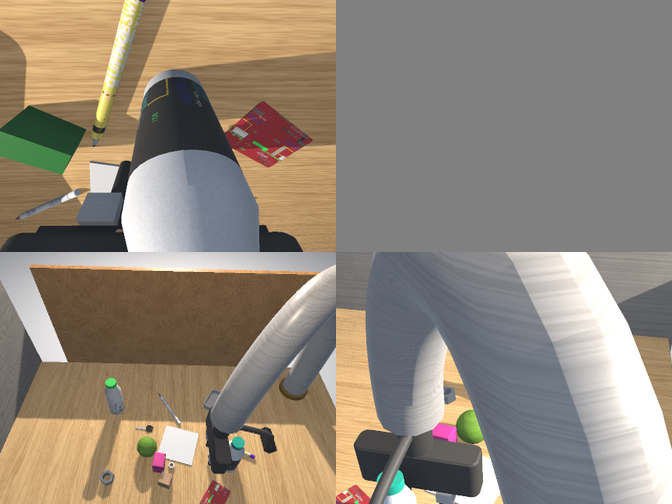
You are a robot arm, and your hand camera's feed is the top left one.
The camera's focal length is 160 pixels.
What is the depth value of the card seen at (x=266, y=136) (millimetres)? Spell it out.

One hundred sixty-one millimetres

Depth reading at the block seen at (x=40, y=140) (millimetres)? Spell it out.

One hundred nineteen millimetres

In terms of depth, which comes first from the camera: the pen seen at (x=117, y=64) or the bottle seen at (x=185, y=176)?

The bottle

